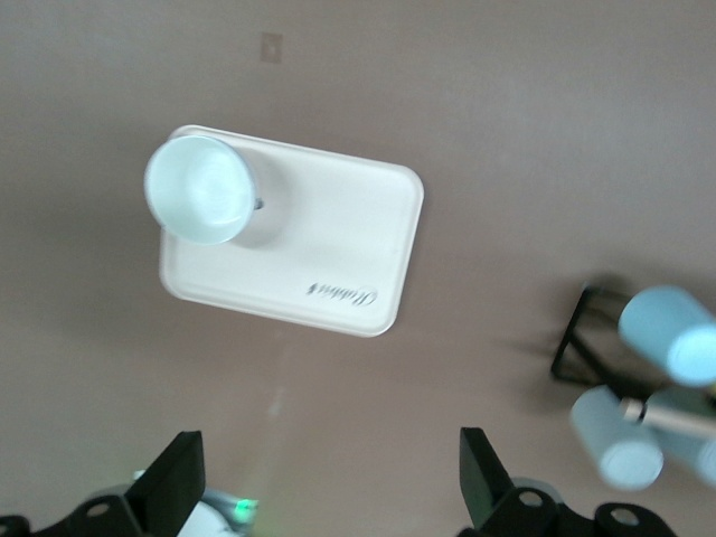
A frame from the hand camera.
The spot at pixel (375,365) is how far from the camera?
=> I'd estimate 23.4 inches.
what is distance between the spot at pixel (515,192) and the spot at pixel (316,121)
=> Just about 9.8 inches.
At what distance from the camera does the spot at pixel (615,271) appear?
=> I'd estimate 21.1 inches.
